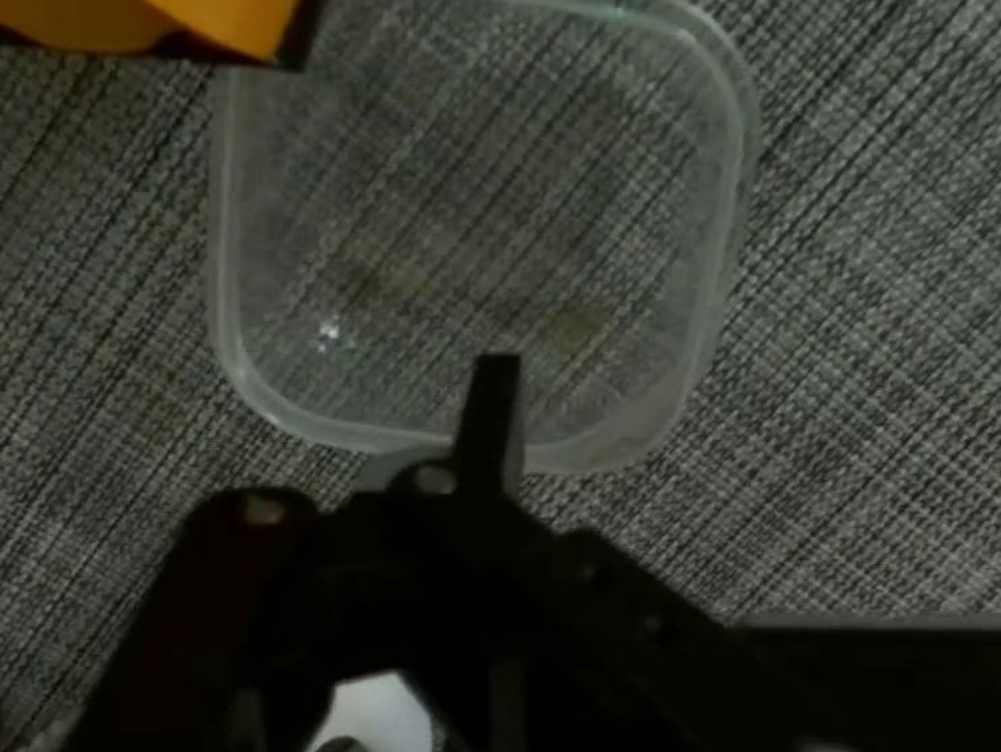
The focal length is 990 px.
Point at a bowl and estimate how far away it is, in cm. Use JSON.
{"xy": [479, 168], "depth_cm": 19.6}
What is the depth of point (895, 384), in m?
0.215
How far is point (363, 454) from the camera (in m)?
0.217
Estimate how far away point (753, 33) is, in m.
0.188
